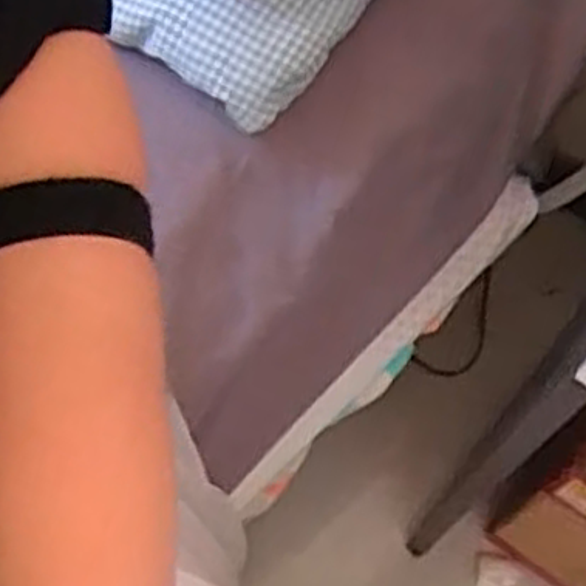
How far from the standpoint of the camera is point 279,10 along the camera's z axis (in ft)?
2.18

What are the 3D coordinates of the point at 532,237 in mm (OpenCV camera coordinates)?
(298, -72, 1311)

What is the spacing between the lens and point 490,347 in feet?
4.57

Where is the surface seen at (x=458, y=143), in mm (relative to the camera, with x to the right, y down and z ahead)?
(121, -111, 760)

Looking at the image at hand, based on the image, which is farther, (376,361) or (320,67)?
(376,361)

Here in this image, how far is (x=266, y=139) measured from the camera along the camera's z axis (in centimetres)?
68.0

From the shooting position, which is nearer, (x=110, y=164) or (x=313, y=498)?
(x=110, y=164)

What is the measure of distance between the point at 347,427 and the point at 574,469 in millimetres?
497

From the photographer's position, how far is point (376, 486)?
1.37 m

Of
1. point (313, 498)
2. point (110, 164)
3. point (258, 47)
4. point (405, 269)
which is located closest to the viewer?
point (110, 164)

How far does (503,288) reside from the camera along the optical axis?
1356mm

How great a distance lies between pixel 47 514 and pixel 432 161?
55.3 centimetres

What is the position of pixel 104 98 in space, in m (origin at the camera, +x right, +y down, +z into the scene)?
(-0.060, -0.062, 0.317)

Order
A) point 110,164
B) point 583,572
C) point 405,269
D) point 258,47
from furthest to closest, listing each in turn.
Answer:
point 583,572 > point 405,269 > point 258,47 > point 110,164

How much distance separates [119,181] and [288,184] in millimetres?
387

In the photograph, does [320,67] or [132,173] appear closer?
[132,173]

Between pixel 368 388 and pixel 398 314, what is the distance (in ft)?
0.27

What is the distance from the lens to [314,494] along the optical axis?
4.638 feet

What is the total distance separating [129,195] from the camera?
31.7 centimetres

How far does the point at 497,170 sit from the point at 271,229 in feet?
0.67

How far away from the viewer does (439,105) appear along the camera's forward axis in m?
0.73

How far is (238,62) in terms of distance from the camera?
26.36 inches

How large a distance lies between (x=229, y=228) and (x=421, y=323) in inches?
8.40
